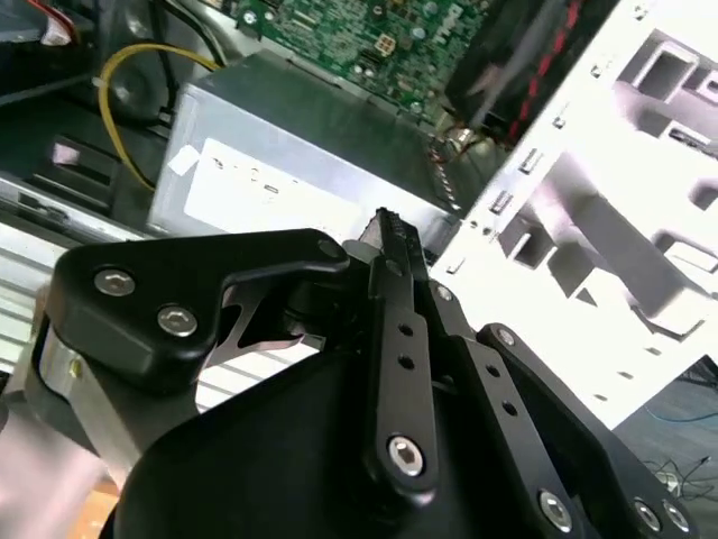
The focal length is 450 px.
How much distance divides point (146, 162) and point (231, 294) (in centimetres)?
26.9

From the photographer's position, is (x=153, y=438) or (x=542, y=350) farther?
(x=542, y=350)

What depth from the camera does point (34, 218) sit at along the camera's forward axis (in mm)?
220

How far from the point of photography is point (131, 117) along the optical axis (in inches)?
13.86

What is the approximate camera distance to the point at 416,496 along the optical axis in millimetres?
60

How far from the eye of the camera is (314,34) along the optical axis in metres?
0.308

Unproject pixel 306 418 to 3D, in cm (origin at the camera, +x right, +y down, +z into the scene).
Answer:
(-0.8, 2.5, 7.2)

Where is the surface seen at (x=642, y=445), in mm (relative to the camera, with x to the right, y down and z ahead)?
(1172, 738, 1809)

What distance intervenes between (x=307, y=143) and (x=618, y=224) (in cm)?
25.8

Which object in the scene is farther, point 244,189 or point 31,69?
point 31,69

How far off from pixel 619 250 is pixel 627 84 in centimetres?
12.3

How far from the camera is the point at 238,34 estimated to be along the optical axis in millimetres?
319

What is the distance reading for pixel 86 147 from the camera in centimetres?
21.7

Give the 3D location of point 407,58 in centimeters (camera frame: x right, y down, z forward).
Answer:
(3.5, -14.6, 31.3)

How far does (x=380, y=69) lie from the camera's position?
1.041 ft

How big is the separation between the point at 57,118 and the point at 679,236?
0.502m

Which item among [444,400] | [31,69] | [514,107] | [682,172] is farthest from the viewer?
[682,172]

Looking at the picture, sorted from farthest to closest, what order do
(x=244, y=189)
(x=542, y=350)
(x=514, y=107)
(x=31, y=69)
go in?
(x=542, y=350) > (x=31, y=69) > (x=244, y=189) > (x=514, y=107)

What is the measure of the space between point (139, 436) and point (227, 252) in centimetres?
4.2

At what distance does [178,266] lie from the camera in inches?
3.44

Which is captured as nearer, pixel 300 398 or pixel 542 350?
pixel 300 398

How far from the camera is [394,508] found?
2.38 inches

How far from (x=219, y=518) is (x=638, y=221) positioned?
1.384 ft
